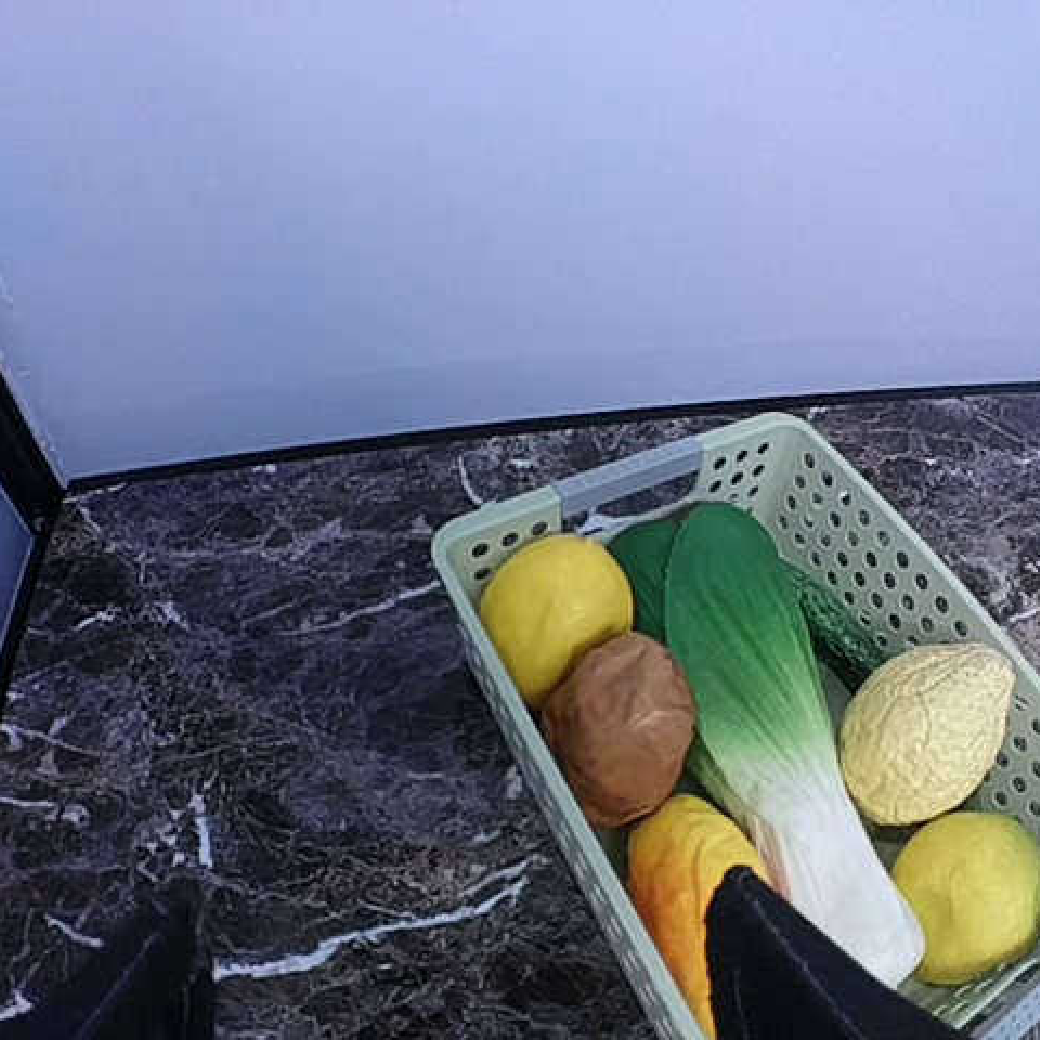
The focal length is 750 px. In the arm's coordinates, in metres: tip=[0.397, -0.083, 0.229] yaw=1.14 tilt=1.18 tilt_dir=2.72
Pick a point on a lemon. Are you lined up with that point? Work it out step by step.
Lemon: at (971, 872)
Going straight down, the gripper lands at: (478, 1035)
Error right in the image ≈ 0.190 m
Error up in the image ≈ 0.023 m
Image right, in the arm's axes = (cos(yaw), sin(yaw)) = (cos(1.14), sin(1.14)) = (0.418, 0.909)
Image up, in the arm's axes = (-sin(yaw), cos(yaw)) = (-0.909, 0.418)
Move = error right · image right + error up · image up = 0.190 · (0.418, 0.909) + 0.023 · (-0.909, 0.418) = (0.059, 0.182) m
Target = tip + move = (0.397, -0.083) + (0.059, 0.182) = (0.456, 0.099) m
Length of the move = √(0.059² + 0.182²) = 0.191 m
Lined up (within 0.02 m)? 0.191 ≥ 0.02, so no
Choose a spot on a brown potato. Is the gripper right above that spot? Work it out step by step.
Brown potato: at (620, 720)
Going straight down, the gripper lands at: (478, 1035)
Error right in the image ≈ 0.055 m
Error up in the image ≈ 0.102 m
Image right, in the arm's axes = (cos(yaw), sin(yaw)) = (cos(1.14), sin(1.14)) = (0.418, 0.909)
Image up, in the arm's axes = (-sin(yaw), cos(yaw)) = (-0.909, 0.418)
Move = error right · image right + error up · image up = 0.055 · (0.418, 0.909) + 0.102 · (-0.909, 0.418) = (-0.070, 0.093) m
Target = tip + move = (0.397, -0.083) + (-0.070, 0.093) = (0.327, 0.010) m
Length of the move = √((-0.070)² + 0.093²) = 0.116 m
Lined up (within 0.02 m)? 0.116 ≥ 0.02, so no
